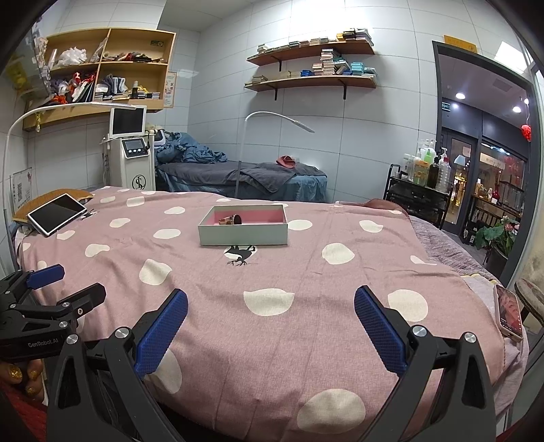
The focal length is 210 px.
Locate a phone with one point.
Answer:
[508, 316]

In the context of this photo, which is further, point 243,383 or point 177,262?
point 177,262

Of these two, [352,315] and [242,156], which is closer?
[352,315]

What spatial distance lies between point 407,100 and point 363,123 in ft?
1.330

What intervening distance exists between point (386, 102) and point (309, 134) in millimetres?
704

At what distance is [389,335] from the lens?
0.220 ft

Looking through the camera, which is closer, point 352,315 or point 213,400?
point 213,400

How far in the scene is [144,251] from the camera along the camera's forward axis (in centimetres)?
38.3

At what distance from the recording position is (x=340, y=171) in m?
1.538

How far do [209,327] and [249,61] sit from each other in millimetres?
2227

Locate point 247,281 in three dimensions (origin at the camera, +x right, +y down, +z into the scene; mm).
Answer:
(-39, 83, 328)

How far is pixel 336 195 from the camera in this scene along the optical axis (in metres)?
1.619

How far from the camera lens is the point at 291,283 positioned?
1.039ft

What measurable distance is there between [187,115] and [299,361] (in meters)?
3.326

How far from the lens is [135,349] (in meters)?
0.058

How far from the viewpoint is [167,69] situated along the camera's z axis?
135.2cm

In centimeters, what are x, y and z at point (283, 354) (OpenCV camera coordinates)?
(1.3, 13.4, 19.3)

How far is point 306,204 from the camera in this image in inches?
28.30
